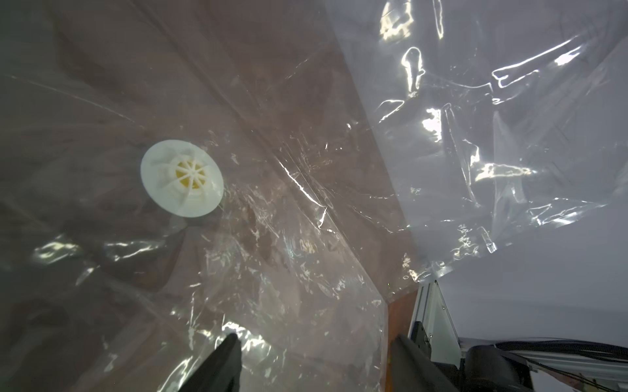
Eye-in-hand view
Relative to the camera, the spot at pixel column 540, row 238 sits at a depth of 0.42 metres.
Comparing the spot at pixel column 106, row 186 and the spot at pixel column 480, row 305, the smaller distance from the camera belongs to the spot at pixel column 106, row 186.
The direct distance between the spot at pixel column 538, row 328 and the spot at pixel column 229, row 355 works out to 0.77 metres.
